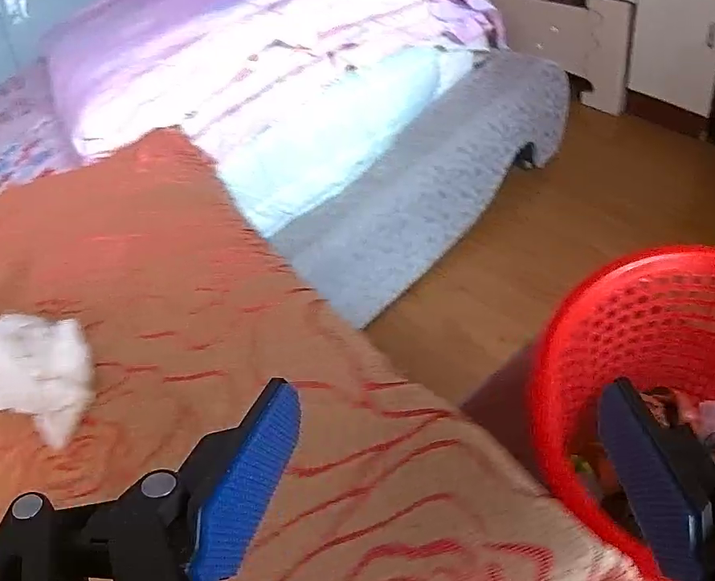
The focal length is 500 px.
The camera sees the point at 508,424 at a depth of 13.9 in.
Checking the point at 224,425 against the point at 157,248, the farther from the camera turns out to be the point at 157,248.
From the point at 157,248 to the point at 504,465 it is 8.5 in.
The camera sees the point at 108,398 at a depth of 7.9 in.
